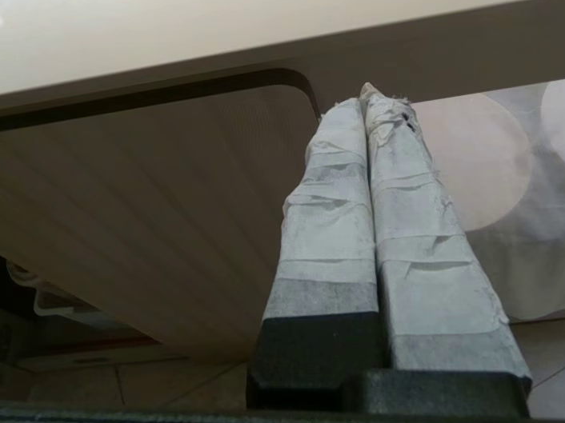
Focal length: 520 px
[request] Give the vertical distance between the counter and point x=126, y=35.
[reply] 0.0 centimeters.
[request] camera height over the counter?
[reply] 22.7 centimeters.
